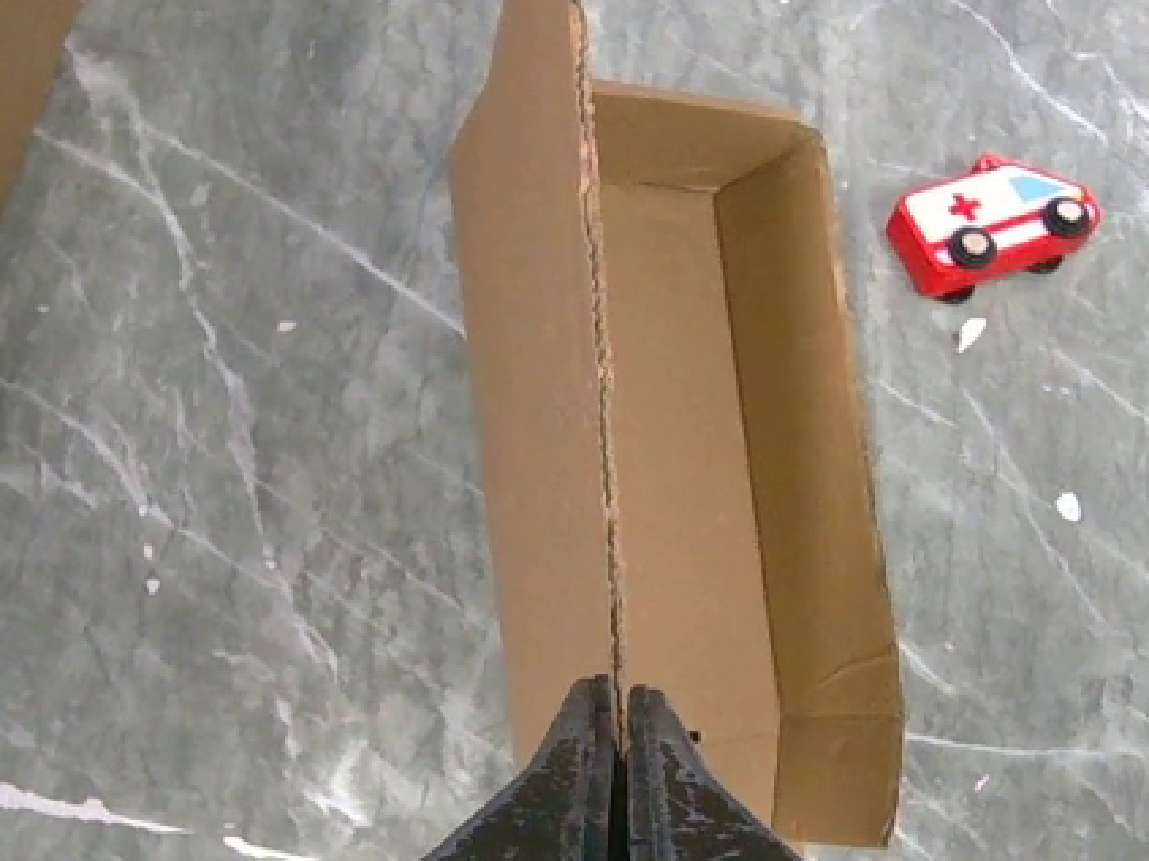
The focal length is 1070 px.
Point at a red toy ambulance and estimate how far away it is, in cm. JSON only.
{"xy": [979, 226], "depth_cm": 36.3}
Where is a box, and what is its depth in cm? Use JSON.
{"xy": [677, 479], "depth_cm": 32.8}
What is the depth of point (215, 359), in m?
0.34
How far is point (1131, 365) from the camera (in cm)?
38.8
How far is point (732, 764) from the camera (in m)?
0.33
